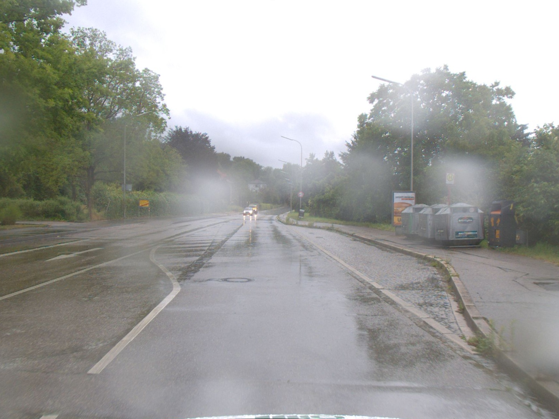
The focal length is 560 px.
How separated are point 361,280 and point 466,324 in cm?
461

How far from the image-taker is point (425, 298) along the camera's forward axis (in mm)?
10098

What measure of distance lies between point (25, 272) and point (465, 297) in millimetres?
9361

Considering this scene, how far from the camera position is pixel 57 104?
77.6 ft

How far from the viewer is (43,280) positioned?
444 inches

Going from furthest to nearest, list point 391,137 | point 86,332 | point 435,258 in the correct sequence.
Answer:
1. point 391,137
2. point 435,258
3. point 86,332

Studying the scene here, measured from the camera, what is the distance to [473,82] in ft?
154

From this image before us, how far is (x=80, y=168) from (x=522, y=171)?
197ft

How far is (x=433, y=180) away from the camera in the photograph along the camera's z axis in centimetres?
4238

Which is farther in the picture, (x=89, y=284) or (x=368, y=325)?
(x=89, y=284)

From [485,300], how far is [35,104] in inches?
733

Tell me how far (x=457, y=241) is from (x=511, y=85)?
25940 millimetres

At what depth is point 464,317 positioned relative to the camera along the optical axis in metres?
8.34

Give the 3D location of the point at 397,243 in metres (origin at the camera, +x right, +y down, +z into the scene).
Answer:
(5.10, 1.38, 24.54)

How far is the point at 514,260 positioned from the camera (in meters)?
16.1

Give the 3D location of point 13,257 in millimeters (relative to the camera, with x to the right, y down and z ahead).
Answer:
(-7426, 1277, 15607)

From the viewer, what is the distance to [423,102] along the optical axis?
156 ft

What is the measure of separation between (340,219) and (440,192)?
11.5 meters

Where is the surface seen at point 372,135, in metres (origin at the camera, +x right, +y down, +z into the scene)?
(7.20, -5.44, 43.56)

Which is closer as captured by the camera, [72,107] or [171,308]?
[171,308]

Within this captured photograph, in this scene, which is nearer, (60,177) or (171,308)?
(171,308)

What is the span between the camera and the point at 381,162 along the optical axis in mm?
47463

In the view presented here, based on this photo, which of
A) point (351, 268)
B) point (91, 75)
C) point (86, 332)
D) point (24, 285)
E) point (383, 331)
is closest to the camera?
point (86, 332)
